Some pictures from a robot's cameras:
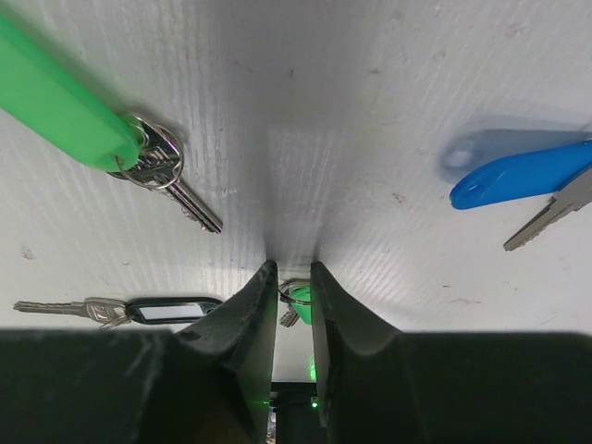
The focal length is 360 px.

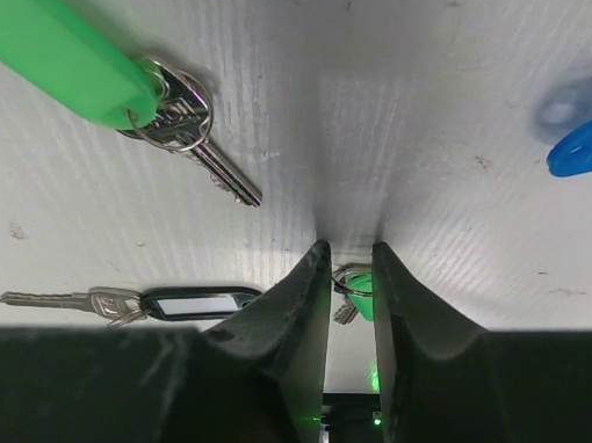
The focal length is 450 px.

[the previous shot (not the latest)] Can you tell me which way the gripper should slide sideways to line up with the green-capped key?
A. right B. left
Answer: B. left
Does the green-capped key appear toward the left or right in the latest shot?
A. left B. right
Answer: A. left
